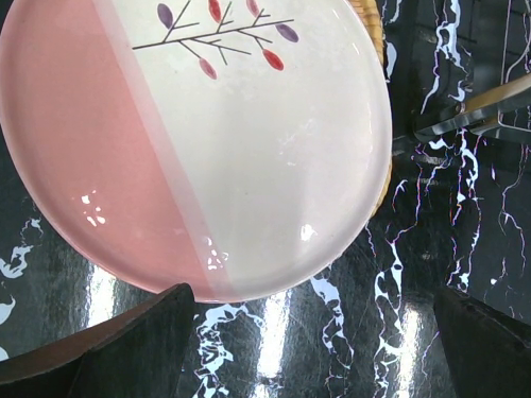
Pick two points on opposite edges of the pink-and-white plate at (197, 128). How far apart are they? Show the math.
Physical size ~ 20.5 cm
Edge pixels: (7, 142), (390, 142)
Size in pixels = 390 - 7 = 383 px
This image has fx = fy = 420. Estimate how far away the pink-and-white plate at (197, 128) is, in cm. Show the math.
Distance from the camera = focal length * physical size / size in pixels = 420 * 20.5 / 383 = 22.5 cm
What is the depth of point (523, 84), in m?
0.222
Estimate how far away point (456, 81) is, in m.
0.344
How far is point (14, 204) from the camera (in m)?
0.254
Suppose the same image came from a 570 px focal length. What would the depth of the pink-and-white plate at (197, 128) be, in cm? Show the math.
Distance from the camera = focal length * physical size / size in pixels = 570 * 20.5 / 383 = 30.5 cm
